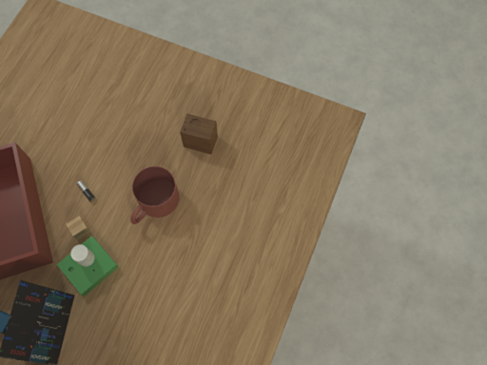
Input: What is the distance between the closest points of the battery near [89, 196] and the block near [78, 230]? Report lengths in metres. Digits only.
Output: 0.038
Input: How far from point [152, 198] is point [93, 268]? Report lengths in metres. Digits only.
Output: 0.184
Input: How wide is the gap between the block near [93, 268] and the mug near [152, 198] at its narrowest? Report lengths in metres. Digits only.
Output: 0.074
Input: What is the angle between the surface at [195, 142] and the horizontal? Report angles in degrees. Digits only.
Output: 90
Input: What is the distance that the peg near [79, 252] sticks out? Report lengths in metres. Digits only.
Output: 0.048
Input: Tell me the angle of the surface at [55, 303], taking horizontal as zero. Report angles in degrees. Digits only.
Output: 60
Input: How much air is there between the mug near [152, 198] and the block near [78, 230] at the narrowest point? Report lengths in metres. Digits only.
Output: 0.089
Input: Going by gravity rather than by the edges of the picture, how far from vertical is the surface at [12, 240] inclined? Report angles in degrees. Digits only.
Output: 90
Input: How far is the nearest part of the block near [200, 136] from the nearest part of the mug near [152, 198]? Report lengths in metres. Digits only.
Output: 0.083
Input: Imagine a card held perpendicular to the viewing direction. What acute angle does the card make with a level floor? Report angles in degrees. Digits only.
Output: 21
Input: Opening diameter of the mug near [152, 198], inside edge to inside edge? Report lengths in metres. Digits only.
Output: 0.082
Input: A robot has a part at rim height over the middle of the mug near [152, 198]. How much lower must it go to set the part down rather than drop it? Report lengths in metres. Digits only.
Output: 0.069
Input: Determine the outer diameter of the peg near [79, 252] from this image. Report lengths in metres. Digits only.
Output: 0.031
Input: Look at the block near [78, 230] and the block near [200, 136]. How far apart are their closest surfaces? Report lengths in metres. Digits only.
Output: 0.257
